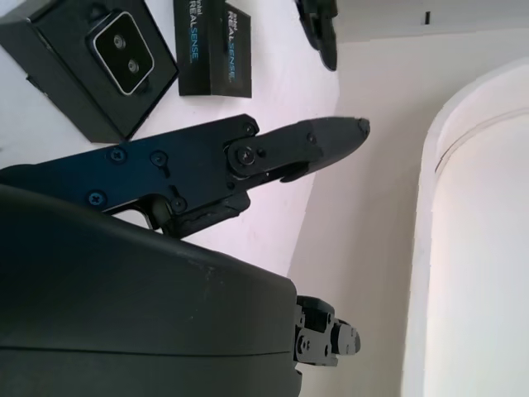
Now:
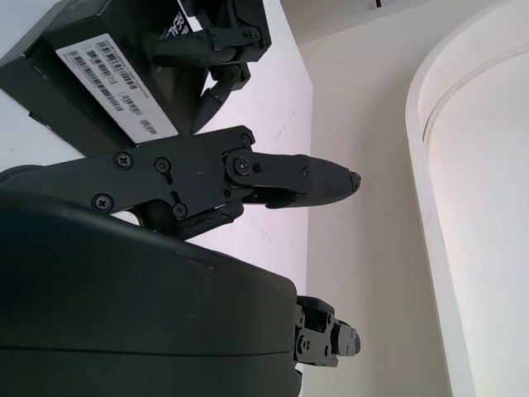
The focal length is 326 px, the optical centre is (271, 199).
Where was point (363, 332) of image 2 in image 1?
hidden
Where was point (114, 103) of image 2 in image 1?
moved
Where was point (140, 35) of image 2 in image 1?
moved
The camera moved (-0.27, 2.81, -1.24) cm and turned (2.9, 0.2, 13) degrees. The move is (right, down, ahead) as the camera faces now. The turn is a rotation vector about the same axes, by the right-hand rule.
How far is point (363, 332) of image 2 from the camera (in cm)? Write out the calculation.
Same point in image 1: hidden, so can't triangulate
Estimated depth ~ 61.3 cm
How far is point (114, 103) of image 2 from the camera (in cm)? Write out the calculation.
Same point in image 1: it moved, so can't triangulate
Estimated depth ~ 22.6 cm
